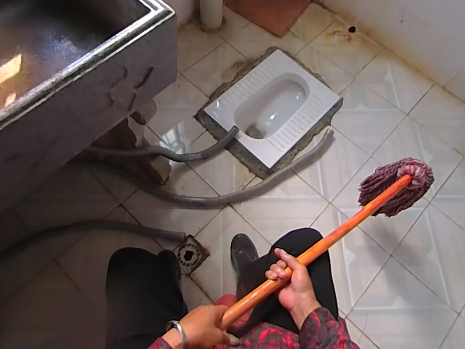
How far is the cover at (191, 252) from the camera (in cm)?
113.7
